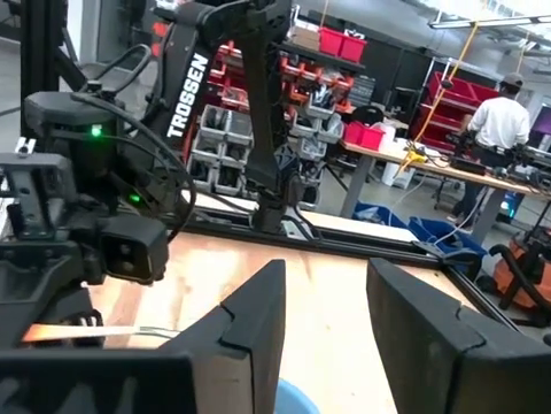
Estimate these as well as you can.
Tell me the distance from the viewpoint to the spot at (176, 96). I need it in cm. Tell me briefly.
From where the picture was taken, the spot at (176, 96) is about 39.1 cm away.
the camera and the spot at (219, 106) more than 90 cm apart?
yes
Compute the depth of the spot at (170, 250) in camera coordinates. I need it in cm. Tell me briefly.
Along the camera's viewing axis, the spot at (170, 250) is 55.1 cm out.
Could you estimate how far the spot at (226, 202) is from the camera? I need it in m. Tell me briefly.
The camera is separated from the spot at (226, 202) by 0.710 m.
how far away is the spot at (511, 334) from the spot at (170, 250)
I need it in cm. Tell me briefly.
Measured point to point, the spot at (170, 250) and the spot at (511, 334) are 52.9 cm apart.
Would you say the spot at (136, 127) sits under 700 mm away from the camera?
yes
